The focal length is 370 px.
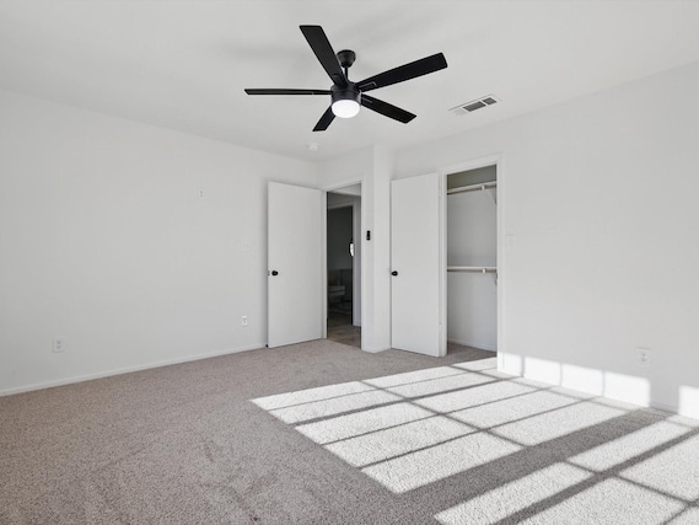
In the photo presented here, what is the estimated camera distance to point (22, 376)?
2.92 meters

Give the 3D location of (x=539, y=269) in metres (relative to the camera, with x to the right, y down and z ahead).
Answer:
(1.72, 0.07, 3.39)

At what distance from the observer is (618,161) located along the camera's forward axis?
2948 millimetres

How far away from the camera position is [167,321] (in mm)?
3753

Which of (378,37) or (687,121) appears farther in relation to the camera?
(687,121)

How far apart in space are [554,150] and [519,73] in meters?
0.88

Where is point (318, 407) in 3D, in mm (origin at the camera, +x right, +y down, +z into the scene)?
(-231, 1064, 2672)

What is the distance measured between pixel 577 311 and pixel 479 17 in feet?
7.86

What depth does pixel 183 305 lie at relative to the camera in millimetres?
3865

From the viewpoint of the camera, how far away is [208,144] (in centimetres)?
406

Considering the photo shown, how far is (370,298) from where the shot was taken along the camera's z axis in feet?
14.5

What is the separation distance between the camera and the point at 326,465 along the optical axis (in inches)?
75.4

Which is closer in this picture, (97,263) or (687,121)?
(687,121)

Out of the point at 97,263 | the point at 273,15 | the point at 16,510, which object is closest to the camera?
the point at 16,510

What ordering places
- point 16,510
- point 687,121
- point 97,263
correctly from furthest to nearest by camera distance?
1. point 97,263
2. point 687,121
3. point 16,510

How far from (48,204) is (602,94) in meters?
4.70

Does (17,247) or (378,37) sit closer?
(378,37)

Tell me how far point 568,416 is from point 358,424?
1.47 meters

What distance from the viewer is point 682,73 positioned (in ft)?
8.80

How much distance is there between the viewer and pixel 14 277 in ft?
9.44

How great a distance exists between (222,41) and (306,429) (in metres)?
2.52

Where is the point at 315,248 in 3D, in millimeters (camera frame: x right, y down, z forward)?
(-484, -186, 5012)

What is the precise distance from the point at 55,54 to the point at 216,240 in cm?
214
